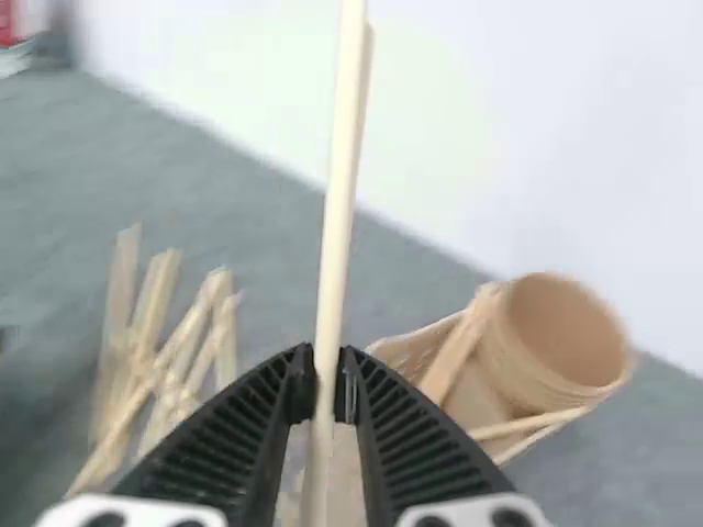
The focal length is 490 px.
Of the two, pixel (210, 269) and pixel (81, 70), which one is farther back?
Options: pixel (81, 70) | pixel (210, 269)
pixel (81, 70)
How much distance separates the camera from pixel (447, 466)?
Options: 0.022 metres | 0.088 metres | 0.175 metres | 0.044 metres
0.088 metres
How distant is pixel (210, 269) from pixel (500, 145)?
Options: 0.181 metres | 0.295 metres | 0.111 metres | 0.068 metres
0.295 metres
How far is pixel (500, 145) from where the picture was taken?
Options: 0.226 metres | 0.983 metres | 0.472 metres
0.472 metres
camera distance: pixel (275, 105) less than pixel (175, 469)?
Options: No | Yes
No
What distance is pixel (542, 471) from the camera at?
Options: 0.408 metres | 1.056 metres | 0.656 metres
0.408 metres
